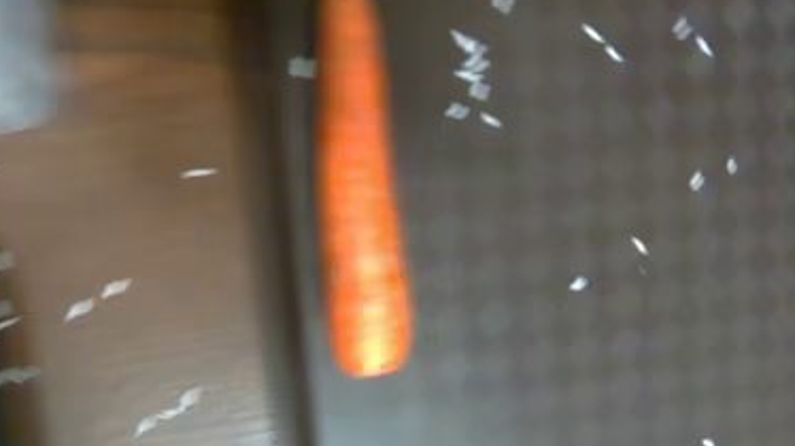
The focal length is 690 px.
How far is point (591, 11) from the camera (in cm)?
25.5
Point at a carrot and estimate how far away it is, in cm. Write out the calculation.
Location: (360, 217)
Opposite edges: (317, 177), (391, 170)
Span in the image = √((391 - 317)² + (177 - 170)²) = 74 px
Real span ≈ 2.5 cm
Distance = focal length × real span / span in the image = 690 × 2.5 / 74 = 23.3 cm
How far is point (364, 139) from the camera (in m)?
0.232
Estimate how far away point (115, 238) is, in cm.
24.5
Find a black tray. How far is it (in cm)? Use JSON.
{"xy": [785, 338], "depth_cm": 28.5}
